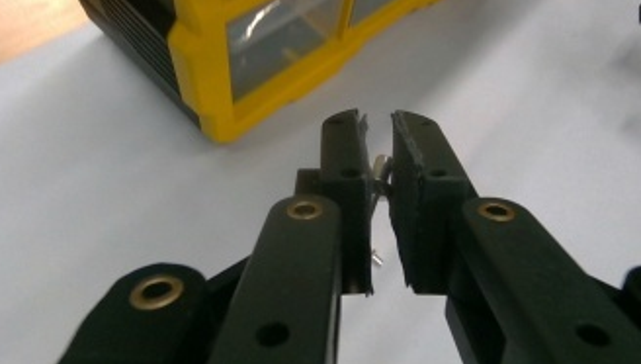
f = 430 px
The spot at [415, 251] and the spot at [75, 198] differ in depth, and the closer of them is the spot at [415, 251].
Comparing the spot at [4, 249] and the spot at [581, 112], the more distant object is the spot at [581, 112].
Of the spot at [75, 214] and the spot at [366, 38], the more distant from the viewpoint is the spot at [366, 38].
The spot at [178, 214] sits 11.6 inches from the camera.
